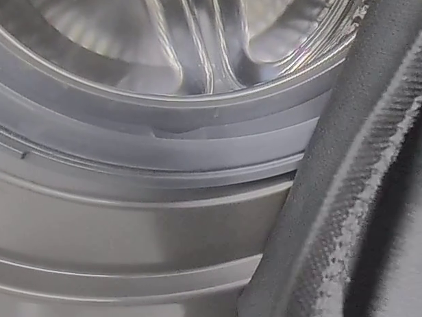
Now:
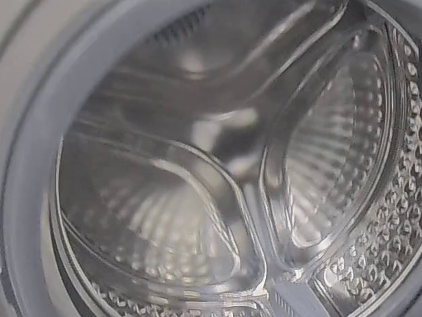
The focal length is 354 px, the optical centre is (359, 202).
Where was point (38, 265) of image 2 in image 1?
moved
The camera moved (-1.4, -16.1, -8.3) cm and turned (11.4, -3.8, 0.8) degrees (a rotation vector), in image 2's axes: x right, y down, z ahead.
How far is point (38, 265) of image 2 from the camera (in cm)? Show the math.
In image 1: it moved, so can't triangulate
Depth ≈ 11.7 cm
